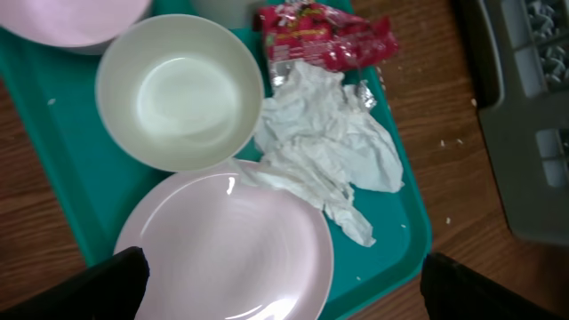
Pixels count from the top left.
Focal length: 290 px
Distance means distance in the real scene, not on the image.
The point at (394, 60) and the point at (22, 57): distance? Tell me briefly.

They're about 346 mm apart.

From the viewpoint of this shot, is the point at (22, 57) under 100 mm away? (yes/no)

no

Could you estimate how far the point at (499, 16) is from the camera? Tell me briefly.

It's about 298 mm away.

